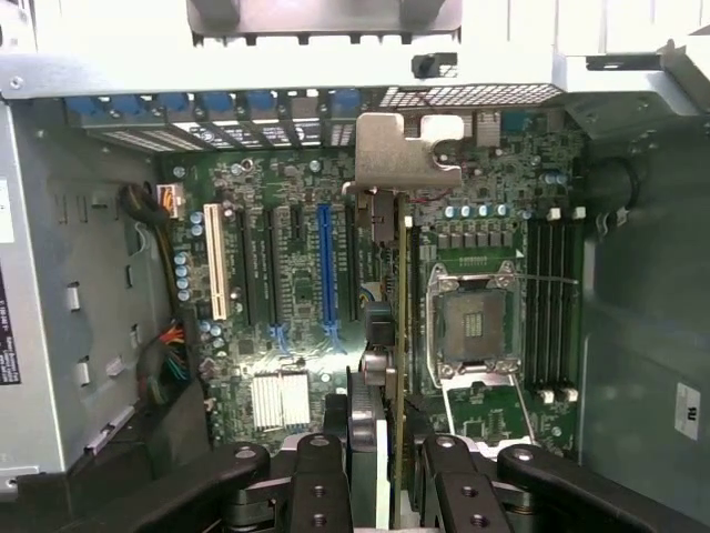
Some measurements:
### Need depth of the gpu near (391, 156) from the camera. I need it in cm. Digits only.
10.6

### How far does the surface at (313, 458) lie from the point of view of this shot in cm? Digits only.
9.7

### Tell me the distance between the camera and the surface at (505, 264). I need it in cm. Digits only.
34.7

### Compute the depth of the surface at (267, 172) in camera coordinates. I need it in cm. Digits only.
32.6

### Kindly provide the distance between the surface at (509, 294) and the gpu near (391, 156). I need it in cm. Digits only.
27.5

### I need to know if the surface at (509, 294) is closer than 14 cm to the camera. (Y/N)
N

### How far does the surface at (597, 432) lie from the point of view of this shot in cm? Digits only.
34.5

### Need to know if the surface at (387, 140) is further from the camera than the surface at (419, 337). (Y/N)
N

